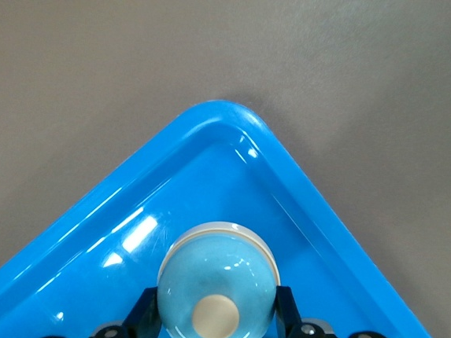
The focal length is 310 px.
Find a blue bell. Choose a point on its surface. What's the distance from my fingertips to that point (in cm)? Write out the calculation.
Where the fingertips would meet: at (217, 300), depth ≈ 16.4 cm
Blue bell: at (216, 289), depth ≈ 13.2 cm
Ahead = object depth - fingertip depth = 13.2 - 16.4 = -3.2 cm
Right of the fingertips ≈ 0.2 cm
Down from the fingertips ≈ -1.6 cm
Straight-line distance = √(ahead² + right² + down²) = √((-3.2)² + 0.2² + (-1.6)²) = 3.6 cm
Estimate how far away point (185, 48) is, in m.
0.215
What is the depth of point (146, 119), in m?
0.221
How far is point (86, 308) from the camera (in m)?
0.237
